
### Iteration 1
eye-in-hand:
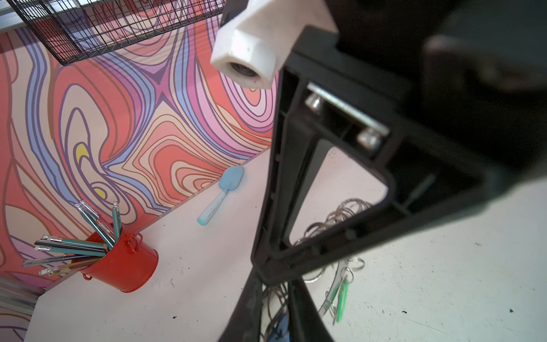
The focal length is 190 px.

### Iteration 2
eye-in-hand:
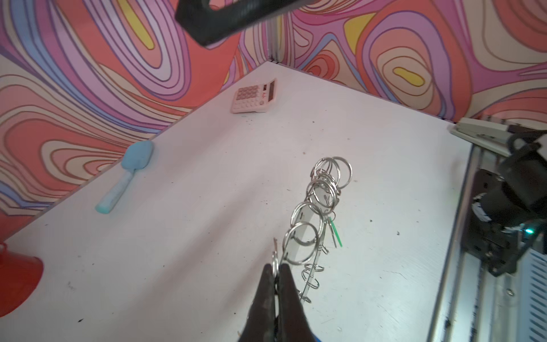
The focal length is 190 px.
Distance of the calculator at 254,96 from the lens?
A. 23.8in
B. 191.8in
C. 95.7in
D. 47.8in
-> A. 23.8in
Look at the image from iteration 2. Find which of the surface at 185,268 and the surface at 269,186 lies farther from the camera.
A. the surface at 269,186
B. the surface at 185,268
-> A. the surface at 269,186
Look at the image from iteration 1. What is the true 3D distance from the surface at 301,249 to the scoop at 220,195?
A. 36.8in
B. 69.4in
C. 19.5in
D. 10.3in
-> C. 19.5in
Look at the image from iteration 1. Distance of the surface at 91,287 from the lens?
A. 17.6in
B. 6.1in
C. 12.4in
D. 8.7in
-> A. 17.6in
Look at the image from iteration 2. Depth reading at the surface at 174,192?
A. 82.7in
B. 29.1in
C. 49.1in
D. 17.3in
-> D. 17.3in
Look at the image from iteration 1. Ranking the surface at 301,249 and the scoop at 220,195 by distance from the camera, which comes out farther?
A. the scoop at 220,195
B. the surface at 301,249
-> A. the scoop at 220,195
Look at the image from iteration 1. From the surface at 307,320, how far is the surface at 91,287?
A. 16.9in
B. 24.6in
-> B. 24.6in
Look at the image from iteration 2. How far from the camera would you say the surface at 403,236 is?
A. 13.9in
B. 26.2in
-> A. 13.9in
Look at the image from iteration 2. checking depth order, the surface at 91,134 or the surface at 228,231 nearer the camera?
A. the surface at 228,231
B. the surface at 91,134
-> A. the surface at 228,231
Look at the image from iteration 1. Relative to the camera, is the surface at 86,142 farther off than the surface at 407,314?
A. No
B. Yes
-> B. Yes
